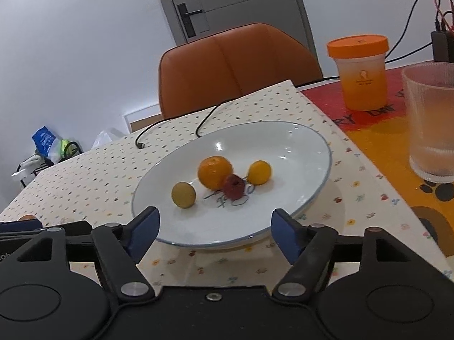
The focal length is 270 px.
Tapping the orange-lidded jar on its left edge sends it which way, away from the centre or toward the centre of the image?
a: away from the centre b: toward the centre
a
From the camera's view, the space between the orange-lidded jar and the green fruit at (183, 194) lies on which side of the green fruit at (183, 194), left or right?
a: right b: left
a
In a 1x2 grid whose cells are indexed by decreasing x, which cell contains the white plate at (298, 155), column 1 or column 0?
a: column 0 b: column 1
a
